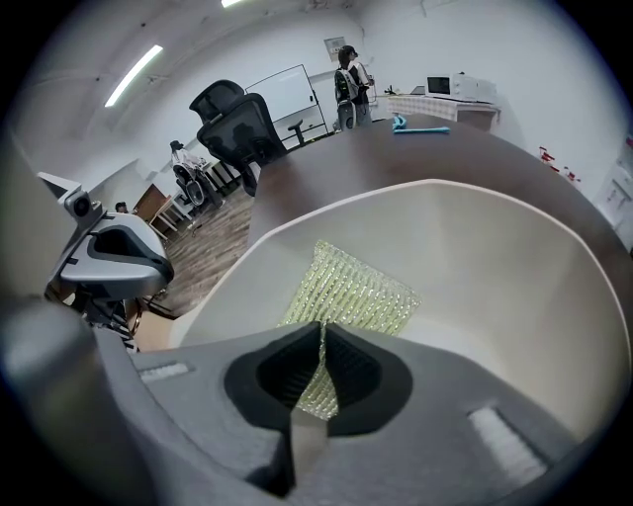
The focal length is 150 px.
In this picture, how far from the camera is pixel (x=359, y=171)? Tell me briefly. Pixel (x=359, y=171) sits 307 millimeters from the camera.
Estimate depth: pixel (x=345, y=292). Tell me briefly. Relative to the camera, pixel (x=345, y=292) sits at a depth of 120 millimeters.
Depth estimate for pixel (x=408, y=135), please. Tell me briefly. The camera is separated from pixel (x=408, y=135) by 359 millimeters.
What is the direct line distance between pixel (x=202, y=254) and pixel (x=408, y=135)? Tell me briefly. Pixel (x=202, y=254) and pixel (x=408, y=135) sit about 2619 millimeters from each other.
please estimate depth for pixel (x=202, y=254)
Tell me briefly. The distance from the camera to pixel (x=202, y=254) is 1941 millimeters.
